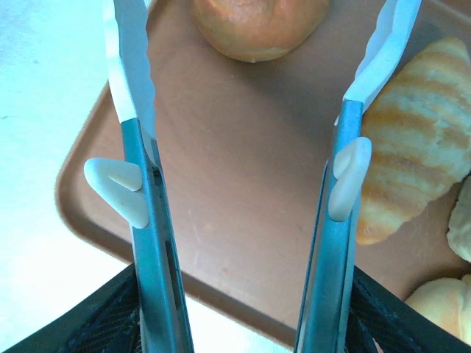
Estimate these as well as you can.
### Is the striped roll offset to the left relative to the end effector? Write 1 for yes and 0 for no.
0

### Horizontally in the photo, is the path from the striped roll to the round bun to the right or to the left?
Left.

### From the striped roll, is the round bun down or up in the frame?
Up.

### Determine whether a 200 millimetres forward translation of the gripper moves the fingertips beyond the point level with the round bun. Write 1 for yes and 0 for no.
1

